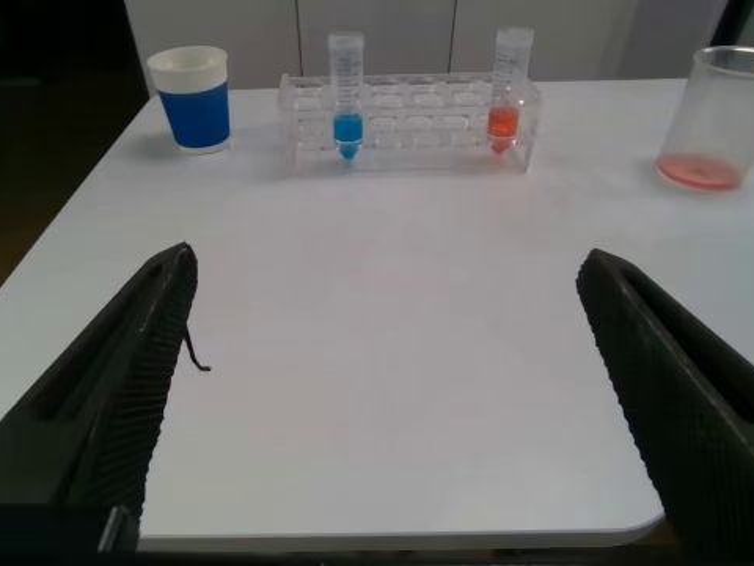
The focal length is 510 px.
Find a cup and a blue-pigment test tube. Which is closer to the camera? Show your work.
Cup: at (186, 68), depth ≈ 52.3 cm
Blue-pigment test tube: at (343, 41), depth ≈ 44.0 cm
Compare the depths: 44.0 < 52.3
Closer: blue-pigment test tube
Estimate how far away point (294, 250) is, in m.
0.41
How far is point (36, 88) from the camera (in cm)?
282.4
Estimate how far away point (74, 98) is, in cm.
269.0
